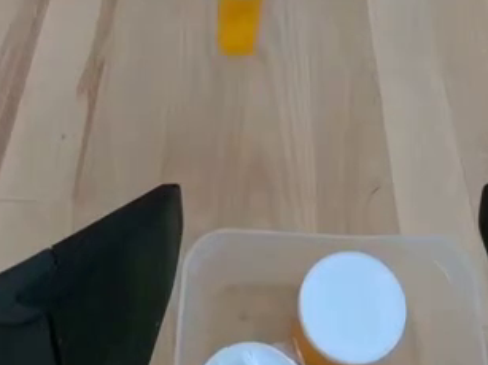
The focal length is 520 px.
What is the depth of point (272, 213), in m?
0.297
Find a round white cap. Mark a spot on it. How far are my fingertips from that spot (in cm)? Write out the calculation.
Where the fingertips would meet: pixel (331, 202), depth ≈ 10.9 cm
Round white cap: pixel (353, 311), depth ≈ 20.7 cm
Ahead = object depth - fingertip depth = 20.7 - 10.9 = 9.8 cm
Right of the fingertips ≈ 1.9 cm
Down from the fingertips ≈ 6.1 cm
Total distance = √(ahead² + right² + down²) = √(9.8² + 1.9² + 6.1²) = 11.7 cm
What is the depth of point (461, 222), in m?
0.303
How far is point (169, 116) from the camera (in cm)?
32.6
